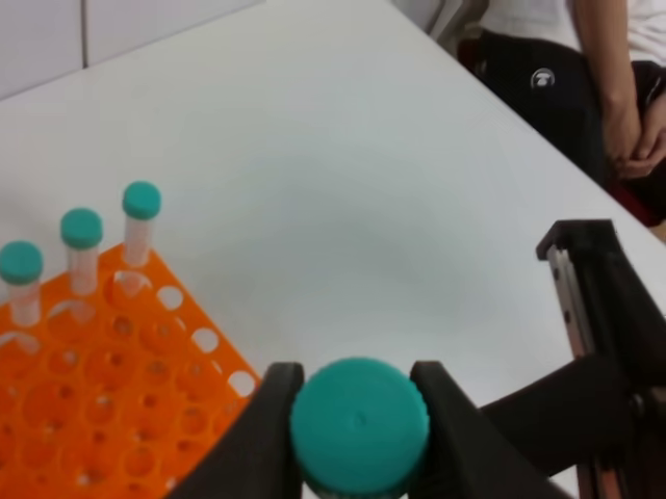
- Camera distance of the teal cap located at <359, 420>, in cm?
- 9cm
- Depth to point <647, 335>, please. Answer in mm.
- 167mm
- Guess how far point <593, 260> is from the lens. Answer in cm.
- 19cm
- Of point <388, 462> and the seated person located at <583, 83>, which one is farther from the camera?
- the seated person located at <583, 83>
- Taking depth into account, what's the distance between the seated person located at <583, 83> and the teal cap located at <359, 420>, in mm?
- 878mm
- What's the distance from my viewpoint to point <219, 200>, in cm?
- 47cm
